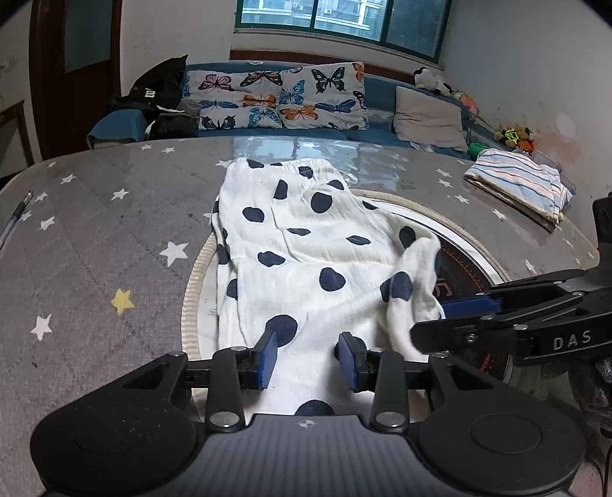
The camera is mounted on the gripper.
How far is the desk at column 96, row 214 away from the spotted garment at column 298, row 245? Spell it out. two hundred twenty-four millimetres
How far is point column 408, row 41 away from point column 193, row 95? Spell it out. two thousand one hundred eighty-three millimetres
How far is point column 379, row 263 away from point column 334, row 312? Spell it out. sixty-eight millimetres
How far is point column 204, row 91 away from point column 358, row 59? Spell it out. one thousand four hundred fifty-six millimetres
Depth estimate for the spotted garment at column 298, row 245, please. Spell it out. two hundred twenty-five millimetres
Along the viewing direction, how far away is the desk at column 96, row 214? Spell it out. two hundred thirty-eight millimetres
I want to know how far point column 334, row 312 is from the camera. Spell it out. one hundred eighty millimetres
